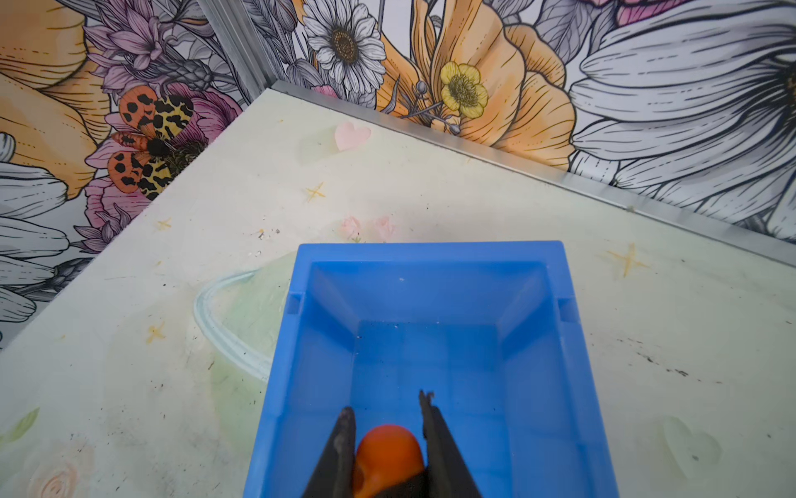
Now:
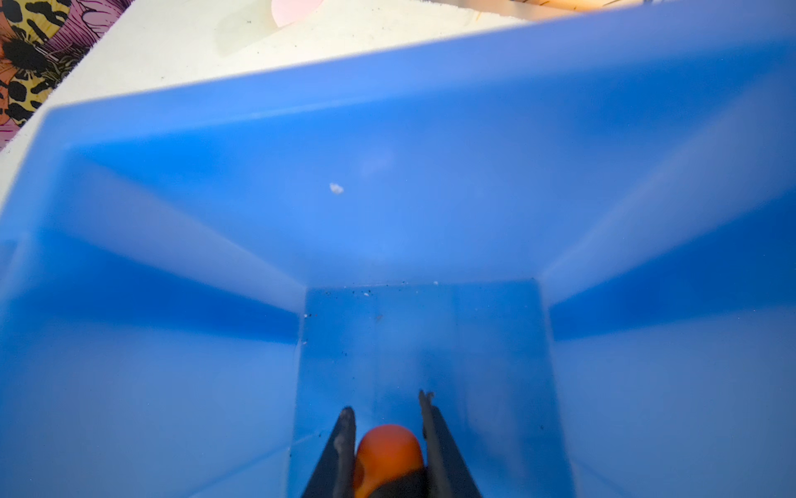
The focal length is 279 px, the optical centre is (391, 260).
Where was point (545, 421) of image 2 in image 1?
[492, 402]
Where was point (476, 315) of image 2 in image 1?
[457, 341]
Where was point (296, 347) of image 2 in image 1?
[352, 355]
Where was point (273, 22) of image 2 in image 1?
[336, 146]
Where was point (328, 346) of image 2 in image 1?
[370, 355]
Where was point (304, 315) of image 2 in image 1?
[357, 336]
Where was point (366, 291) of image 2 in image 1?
[393, 324]
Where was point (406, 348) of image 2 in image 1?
[416, 359]
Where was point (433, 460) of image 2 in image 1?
on the gripper
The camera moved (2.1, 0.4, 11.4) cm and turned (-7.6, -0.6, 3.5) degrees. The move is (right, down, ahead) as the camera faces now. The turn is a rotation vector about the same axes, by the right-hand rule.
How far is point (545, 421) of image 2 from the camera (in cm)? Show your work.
In image 1: (492, 402)
Lens distortion: small, but non-square pixels can throw off triangulation
Estimated depth ~ 12.5 cm
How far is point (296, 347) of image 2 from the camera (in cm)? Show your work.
In image 1: (352, 355)
Lens distortion: small
With the camera's turn undone = (352, 355) rotated by (7.6, 0.6, -3.5) degrees = (361, 317)
Shift in x = 361 - 296 = 65 px
Pixels from centre = 361 - 391 = -30 px
Depth = (focal length * move right - pixels from centre * move ahead) / shift = (279 * 2.1 - (-30) * 11.4) / 65 = (585.9 - (-342)) / 65 = 927.9 / 65 = 14.3 cm
